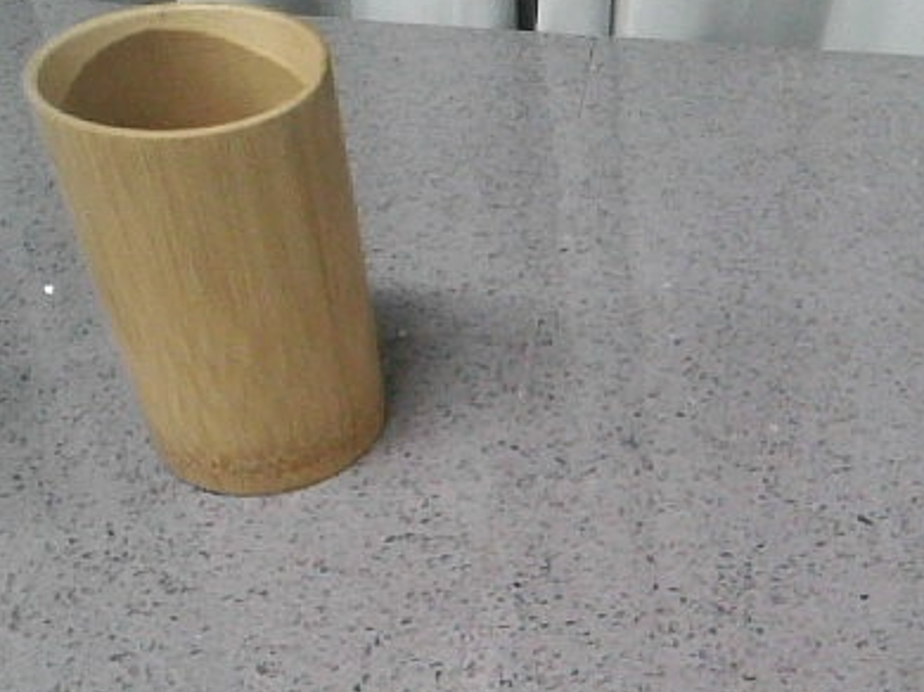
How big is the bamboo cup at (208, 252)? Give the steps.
Real size ≈ 14.7 cm
Opposite edges: (166, 6), (249, 492)
Apparent size = √((249 − 166)² + (492 − 6)²) = 493 px
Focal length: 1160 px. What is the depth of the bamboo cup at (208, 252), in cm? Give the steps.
Depth = focal length × real size ÷ apparent size = 1160 × 14.7 ÷ 493 = 34.6 cm
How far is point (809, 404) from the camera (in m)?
0.43
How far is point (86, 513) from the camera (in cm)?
37.4
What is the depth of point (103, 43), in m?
0.34
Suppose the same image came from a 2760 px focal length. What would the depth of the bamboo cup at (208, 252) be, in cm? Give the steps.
Depth = focal length × real size ÷ apparent size = 2760 × 14.7 ÷ 493 = 82.3 cm
